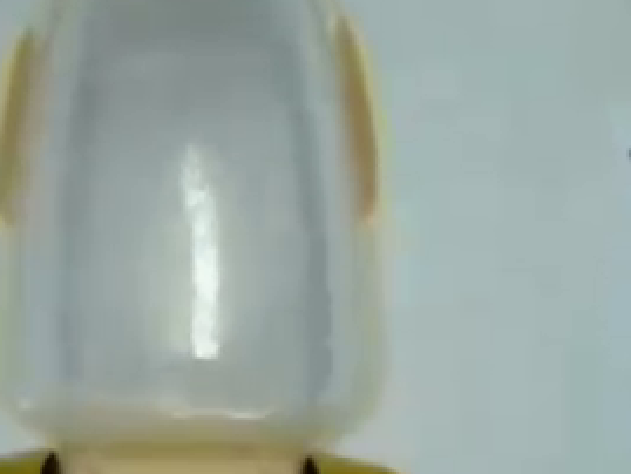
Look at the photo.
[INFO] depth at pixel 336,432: 19.2 cm
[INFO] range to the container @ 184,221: 17.9 cm
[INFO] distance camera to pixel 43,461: 9.1 cm
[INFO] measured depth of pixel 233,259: 17.9 cm
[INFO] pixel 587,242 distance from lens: 25.5 cm
